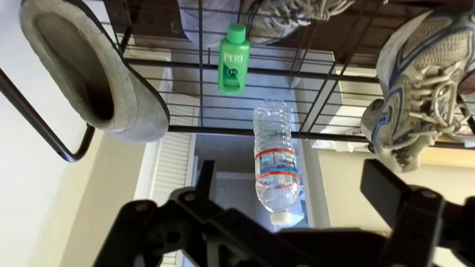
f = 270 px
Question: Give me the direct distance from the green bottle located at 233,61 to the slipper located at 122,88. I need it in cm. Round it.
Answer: Straight line: 15 cm.

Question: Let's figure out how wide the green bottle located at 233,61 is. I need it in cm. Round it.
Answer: Something like 4 cm.

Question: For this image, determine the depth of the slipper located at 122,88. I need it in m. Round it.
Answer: 0.35 m.

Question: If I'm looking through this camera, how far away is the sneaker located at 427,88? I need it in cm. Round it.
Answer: About 34 cm from the camera.

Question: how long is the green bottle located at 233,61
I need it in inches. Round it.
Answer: close to 4 in

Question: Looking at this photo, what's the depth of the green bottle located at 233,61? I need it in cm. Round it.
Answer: About 36 cm from the camera.

